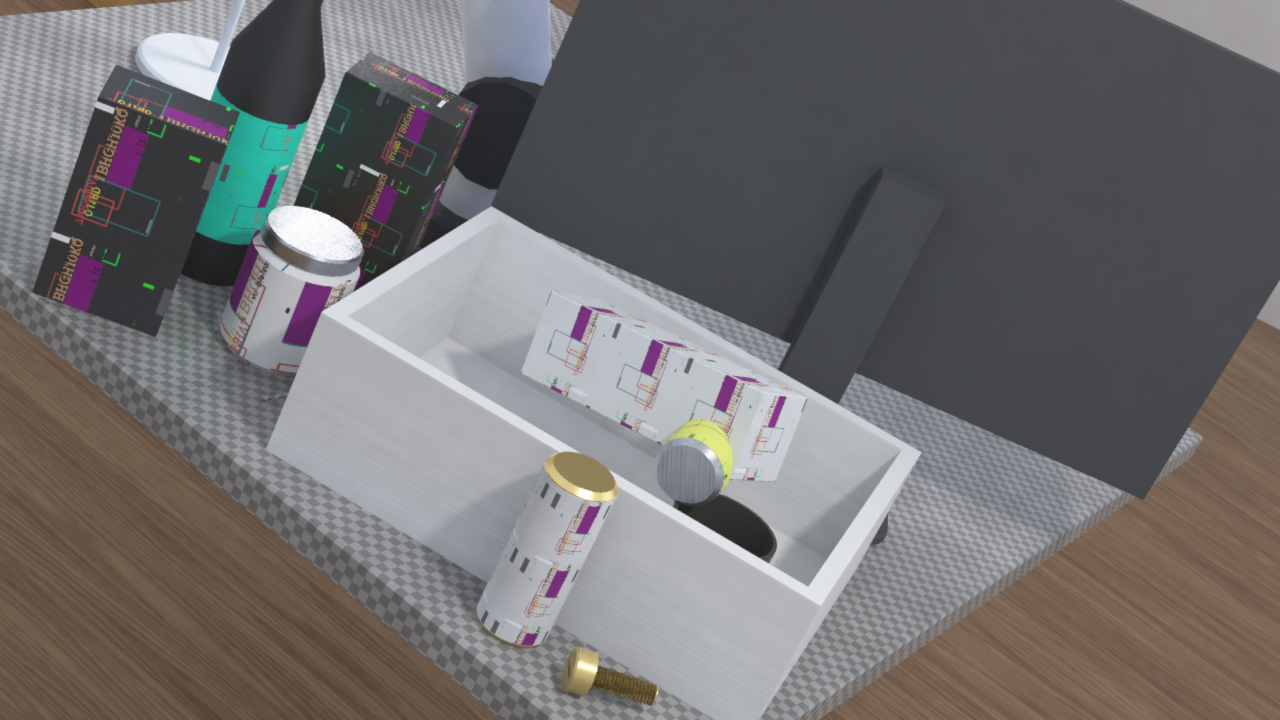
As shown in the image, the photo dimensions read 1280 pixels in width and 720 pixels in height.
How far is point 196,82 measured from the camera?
207.9cm

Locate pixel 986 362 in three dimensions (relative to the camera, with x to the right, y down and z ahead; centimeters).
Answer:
(28.8, 0.2, 188.8)

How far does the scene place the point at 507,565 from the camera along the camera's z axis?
60.25 inches

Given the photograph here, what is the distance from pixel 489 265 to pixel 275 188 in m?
0.186

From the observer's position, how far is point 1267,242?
5.962 ft

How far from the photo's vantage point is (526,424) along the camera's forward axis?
5.135 feet

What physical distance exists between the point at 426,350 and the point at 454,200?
0.217m

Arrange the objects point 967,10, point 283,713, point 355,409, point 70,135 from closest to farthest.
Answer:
point 355,409 → point 967,10 → point 70,135 → point 283,713

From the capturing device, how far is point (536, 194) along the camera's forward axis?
6.126 ft

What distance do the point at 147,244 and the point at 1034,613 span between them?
79.39 inches

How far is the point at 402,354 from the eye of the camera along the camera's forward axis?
5.174ft

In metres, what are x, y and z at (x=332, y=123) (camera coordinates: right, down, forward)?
(-0.249, -0.191, 1.841)

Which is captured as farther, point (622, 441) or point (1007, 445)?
point (1007, 445)

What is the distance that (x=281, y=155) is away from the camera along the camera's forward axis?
69.35 inches

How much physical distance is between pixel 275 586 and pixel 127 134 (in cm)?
112.4

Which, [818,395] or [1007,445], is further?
[1007,445]

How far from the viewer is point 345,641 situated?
2627mm
